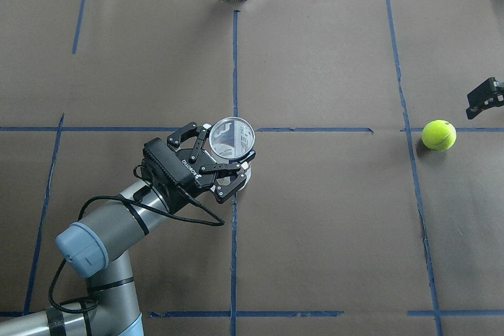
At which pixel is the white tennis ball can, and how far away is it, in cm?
(231, 137), 74.5 cm
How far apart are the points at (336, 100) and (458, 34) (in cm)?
37.7
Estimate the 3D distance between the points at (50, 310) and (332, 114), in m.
0.689
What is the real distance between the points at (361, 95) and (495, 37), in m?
0.393
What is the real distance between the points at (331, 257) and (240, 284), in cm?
19.3
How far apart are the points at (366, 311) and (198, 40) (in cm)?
73.7
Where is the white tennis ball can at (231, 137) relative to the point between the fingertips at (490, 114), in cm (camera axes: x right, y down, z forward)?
-49.0, 4.3, 0.6
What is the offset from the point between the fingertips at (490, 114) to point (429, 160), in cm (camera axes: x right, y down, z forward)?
-5.3, 8.1, 13.3
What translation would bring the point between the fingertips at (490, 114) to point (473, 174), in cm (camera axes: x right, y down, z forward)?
3.8, 11.4, 12.2
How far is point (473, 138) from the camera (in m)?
0.894
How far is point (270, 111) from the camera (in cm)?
91.3
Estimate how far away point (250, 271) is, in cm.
78.6
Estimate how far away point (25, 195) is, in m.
0.830
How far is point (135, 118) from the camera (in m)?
0.901
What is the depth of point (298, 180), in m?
0.854
